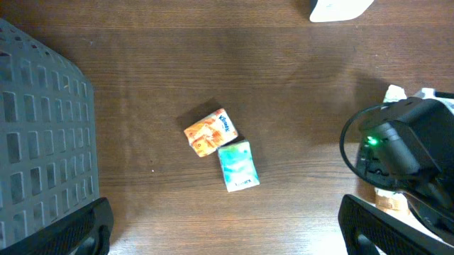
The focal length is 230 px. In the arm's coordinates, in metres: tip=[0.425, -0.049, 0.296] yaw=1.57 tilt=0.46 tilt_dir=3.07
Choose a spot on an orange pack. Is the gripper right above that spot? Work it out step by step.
Orange pack: pixel (211, 132)
Going straight down, the gripper lands at: (221, 149)
Gap right in the picture ~ -0.016 m
Gap up in the picture ~ 0.028 m
Picture right, in the arm's axes = (cos(yaw), sin(yaw)) = (cos(1.57), sin(1.57)) = (0.001, 1.000)
Picture up, in the arm's axes = (-sin(yaw), cos(yaw)) = (-1.000, 0.001)
Move = gap right * picture right + gap up * picture up = -0.016 * (0.001, 1.000) + 0.028 * (-1.000, 0.001) = (-0.028, -0.016) m
Target = tip + move = (0.425, -0.049) + (-0.028, -0.016) = (0.397, -0.065) m
Distance to move = sqrt((-0.028)**2 + (-0.016)**2) = 0.032 m
Lined up (within 0.02 m)? 0.032 >= 0.02, so no
